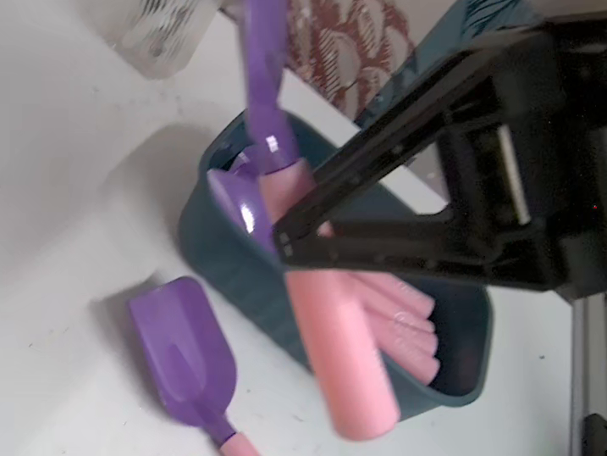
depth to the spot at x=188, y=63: 0.591 m.
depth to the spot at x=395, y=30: 0.723 m.
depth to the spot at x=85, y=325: 0.340 m.
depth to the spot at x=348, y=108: 0.781 m.
